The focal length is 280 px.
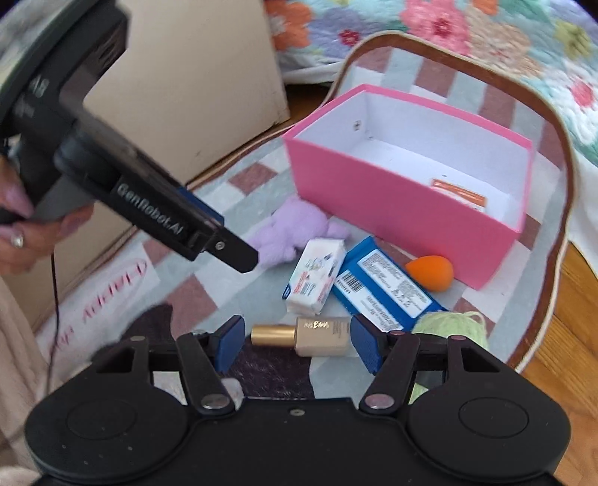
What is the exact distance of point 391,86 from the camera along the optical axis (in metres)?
0.45

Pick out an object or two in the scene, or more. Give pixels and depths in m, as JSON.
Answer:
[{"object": "orange sponge", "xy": [430, 273], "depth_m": 0.270}, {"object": "purple plush", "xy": [292, 232], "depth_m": 0.333}, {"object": "pink box", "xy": [392, 209], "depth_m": 0.286}, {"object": "blue packet", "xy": [385, 288], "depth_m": 0.288}, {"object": "white carton", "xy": [318, 275], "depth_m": 0.294}, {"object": "gold cap", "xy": [274, 336], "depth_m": 0.271}]

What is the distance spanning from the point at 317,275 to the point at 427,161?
292 millimetres

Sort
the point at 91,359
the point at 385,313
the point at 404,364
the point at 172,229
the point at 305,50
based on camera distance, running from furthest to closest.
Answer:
the point at 305,50, the point at 91,359, the point at 385,313, the point at 172,229, the point at 404,364

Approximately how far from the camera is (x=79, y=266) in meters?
0.41

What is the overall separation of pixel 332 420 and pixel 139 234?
48.8 cm

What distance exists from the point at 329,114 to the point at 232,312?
30.4 centimetres

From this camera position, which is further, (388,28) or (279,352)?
(388,28)

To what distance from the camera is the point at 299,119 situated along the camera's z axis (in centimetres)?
56.2

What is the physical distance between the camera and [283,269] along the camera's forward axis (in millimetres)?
343

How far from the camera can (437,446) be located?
40mm

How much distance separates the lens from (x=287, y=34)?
45.8 cm

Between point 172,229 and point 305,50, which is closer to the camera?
point 172,229

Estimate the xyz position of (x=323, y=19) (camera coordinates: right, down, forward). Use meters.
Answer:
(0.054, -0.481, 0.404)

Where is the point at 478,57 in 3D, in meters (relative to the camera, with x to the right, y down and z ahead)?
(0.327, -0.361, 0.318)

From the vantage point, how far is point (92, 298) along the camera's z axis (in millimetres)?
378

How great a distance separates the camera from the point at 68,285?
0.40m
